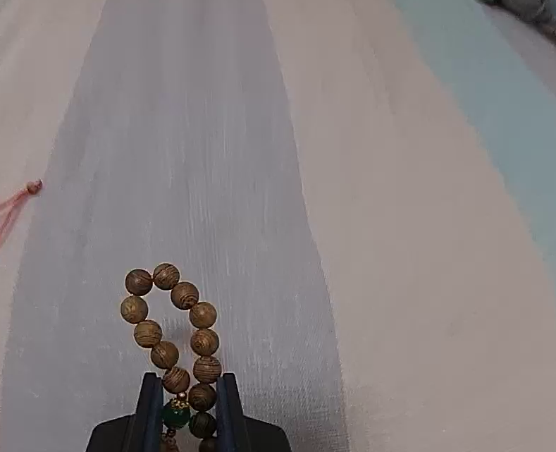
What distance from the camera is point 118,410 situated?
15.6cm

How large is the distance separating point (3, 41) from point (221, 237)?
28.0cm

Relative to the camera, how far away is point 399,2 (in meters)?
0.42

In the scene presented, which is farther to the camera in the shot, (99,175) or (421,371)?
(99,175)

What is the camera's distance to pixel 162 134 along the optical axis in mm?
248

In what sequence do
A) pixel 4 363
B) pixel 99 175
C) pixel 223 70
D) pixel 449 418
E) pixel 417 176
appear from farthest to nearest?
pixel 223 70 → pixel 417 176 → pixel 99 175 → pixel 449 418 → pixel 4 363

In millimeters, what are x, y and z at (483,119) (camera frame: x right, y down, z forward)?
(167, -88, 315)

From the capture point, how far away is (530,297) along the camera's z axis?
0.737 ft

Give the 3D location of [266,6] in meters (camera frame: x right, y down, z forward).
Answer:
(-0.002, -0.200, 0.362)

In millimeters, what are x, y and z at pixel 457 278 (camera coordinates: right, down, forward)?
(99, 26, 222)

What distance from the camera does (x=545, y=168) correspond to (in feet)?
0.97

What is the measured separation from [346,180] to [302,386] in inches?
4.74

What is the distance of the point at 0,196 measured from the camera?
8.09 inches

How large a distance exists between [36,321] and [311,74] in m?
0.24

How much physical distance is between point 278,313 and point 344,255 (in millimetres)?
48

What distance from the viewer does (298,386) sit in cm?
17.6

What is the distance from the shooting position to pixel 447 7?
0.45 metres

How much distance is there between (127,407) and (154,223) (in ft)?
0.30

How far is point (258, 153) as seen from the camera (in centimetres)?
24.9

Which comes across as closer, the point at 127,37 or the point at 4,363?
the point at 4,363

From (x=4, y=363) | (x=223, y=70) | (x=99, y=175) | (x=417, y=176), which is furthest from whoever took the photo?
(x=223, y=70)

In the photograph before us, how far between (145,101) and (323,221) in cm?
13.8

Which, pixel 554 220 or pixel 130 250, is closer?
pixel 130 250
